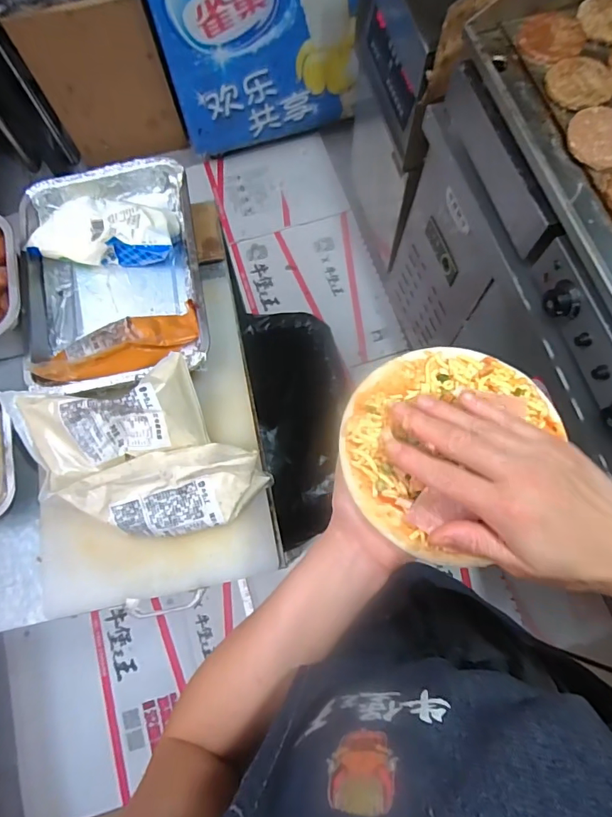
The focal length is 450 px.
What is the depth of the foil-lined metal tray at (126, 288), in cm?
68.7
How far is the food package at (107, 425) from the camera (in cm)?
60.6
